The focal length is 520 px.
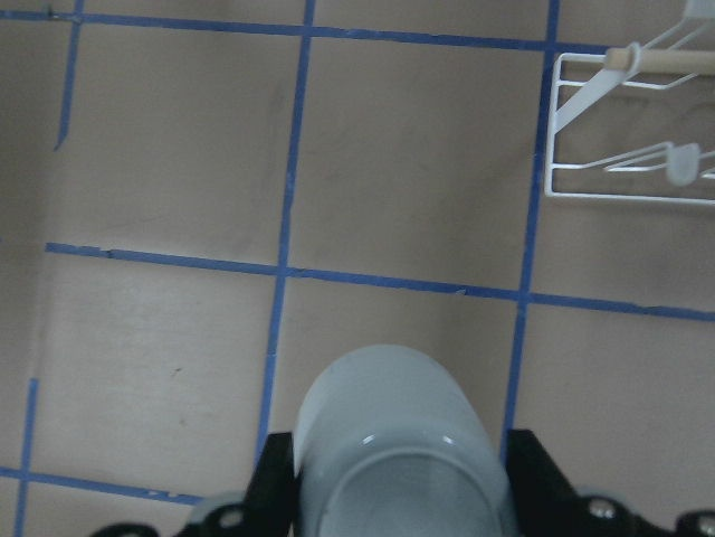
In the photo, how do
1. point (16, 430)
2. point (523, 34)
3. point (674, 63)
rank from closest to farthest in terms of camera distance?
1. point (674, 63)
2. point (523, 34)
3. point (16, 430)

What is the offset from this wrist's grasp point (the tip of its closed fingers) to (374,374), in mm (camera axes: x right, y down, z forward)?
(-7, -25, 6)

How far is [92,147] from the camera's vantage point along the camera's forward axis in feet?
1.731

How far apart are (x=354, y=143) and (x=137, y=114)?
0.733 feet

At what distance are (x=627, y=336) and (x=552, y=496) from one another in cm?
42.7

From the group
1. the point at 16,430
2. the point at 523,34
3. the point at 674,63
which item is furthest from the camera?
the point at 16,430

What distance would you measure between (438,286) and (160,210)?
0.949 feet

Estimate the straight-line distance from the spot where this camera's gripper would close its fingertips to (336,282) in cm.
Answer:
35.4

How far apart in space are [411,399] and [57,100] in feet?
1.796

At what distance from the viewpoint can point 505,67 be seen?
496 millimetres

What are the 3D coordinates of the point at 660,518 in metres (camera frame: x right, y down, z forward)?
(0.282, 0.241, 0.487)

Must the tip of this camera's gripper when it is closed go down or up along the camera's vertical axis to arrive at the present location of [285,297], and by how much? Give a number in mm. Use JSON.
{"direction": "up", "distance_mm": 28}

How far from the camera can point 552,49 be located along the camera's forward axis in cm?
49.2

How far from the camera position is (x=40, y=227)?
0.532 meters

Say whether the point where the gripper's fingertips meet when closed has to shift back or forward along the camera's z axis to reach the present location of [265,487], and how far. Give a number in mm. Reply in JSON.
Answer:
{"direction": "back", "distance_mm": 38}

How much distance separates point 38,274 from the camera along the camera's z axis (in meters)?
0.532

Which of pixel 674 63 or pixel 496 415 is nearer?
pixel 674 63

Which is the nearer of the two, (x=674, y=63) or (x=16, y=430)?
(x=674, y=63)

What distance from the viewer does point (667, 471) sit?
1.598ft

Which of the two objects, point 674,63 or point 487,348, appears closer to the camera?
point 674,63

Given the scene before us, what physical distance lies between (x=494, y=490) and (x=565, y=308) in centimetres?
39.4

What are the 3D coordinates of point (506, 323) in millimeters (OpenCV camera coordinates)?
(137, 57, 497)

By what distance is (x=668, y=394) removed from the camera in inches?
19.16

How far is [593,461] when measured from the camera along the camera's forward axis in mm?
492

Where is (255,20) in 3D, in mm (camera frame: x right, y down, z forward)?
(-109, -244, 514)

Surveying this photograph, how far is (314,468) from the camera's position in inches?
5.36

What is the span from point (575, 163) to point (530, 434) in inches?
15.85
